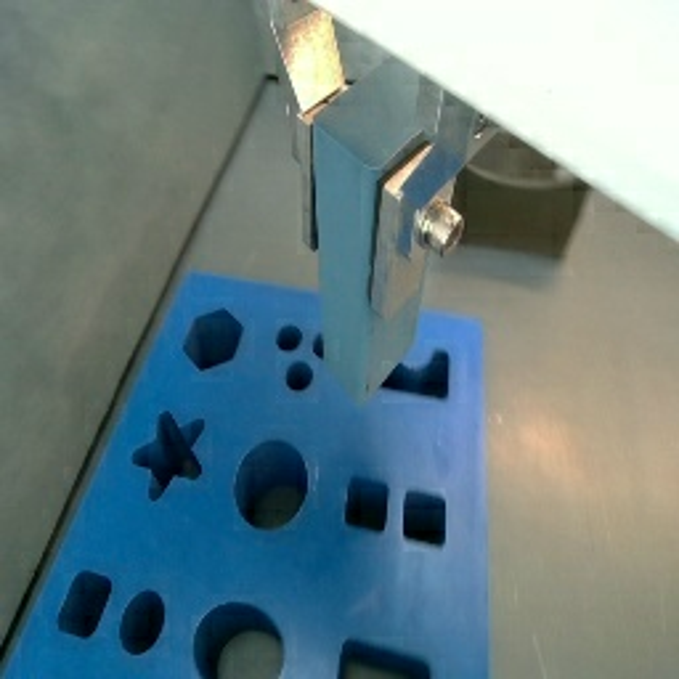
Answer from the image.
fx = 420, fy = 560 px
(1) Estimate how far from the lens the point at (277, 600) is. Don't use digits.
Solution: two hundred thirteen millimetres
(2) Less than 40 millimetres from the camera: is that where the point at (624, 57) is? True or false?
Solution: false
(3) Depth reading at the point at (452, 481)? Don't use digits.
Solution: two hundred forty-one millimetres
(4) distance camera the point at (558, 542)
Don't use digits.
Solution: two hundred seventy-two millimetres
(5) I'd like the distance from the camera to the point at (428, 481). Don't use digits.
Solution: two hundred forty-two millimetres
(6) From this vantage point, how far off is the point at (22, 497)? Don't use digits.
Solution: two hundred seventy millimetres
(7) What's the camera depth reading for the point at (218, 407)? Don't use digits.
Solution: two hundred seventy millimetres
